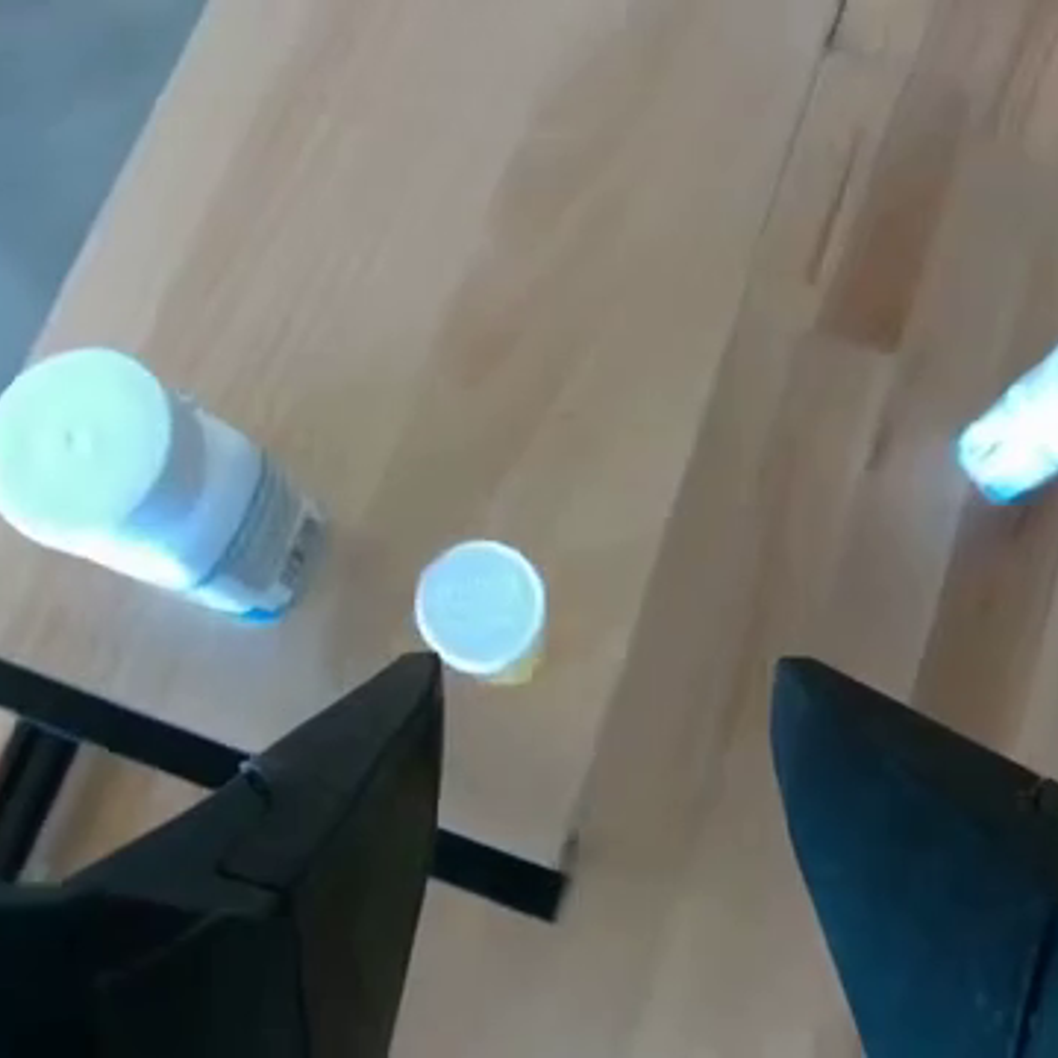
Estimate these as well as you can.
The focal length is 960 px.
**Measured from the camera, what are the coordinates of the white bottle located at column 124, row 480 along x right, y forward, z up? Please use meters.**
(-0.078, 0.179, 0.011)

